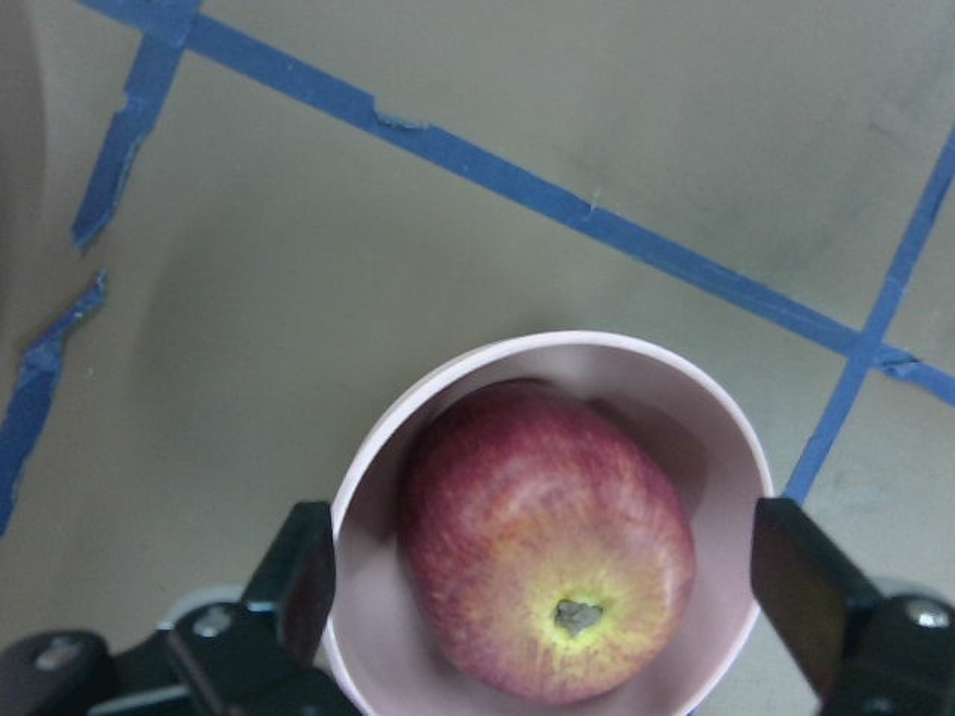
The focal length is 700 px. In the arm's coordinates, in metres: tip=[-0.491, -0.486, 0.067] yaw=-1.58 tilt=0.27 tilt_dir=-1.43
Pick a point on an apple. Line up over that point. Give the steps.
Apple: at (545, 540)
Where the gripper would land: (536, 520)
Offset right in the picture ≈ 0.001 m
Offset up in the picture ≈ -0.005 m
Picture right, in the arm's axes = (cos(yaw), sin(yaw)) = (cos(-1.58), sin(-1.58)) = (-0.009, -1.000)
Picture up, in the arm's axes = (-sin(yaw), cos(yaw)) = (1.000, -0.009)
Move = offset right * picture right + offset up * picture up = 0.001 * (-0.009, -1.000) + (-0.005) * (1.000, -0.009) = (-0.005, -0.001) m
Target = tip + move = (-0.491, -0.486) + (-0.005, -0.001) = (-0.496, -0.487) m
Length of the move = sqrt((-0.005)^2 + (-0.001)^2) = 0.005 m
Lined up before the move (within 0.02 m)? 0.005 < 0.02, so yes
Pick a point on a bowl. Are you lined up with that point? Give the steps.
Bowl: at (385, 663)
Where the gripper would land: (536, 520)
Offset right in the picture ≈ -0.035 m
Offset up in the picture ≈ -0.047 m
Picture right, in the arm's axes = (cos(yaw), sin(yaw)) = (cos(-1.58), sin(-1.58)) = (-0.009, -1.000)
Picture up, in the arm's axes = (-sin(yaw), cos(yaw)) = (1.000, -0.009)
Move = offset right * picture right + offset up * picture up = -0.035 * (-0.009, -1.000) + (-0.047) * (1.000, -0.009) = (-0.047, 0.035) m
Target = tip + move = (-0.491, -0.486) + (-0.047, 0.035) = (-0.538, -0.451) m
Length of the move = sqrt((-0.047)^2 + 0.035^2) = 0.059 m
Lined up (within 0.02 m)? 0.059 >= 0.02, so no
